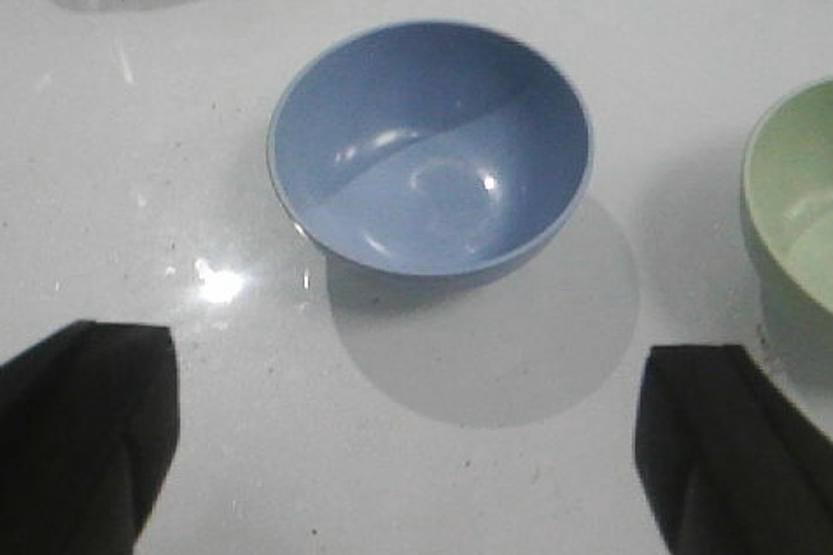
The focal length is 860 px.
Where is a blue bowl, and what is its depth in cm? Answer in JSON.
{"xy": [431, 151], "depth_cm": 41.0}
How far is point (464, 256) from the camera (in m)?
0.381
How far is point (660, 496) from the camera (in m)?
0.099
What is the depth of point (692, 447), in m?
0.089
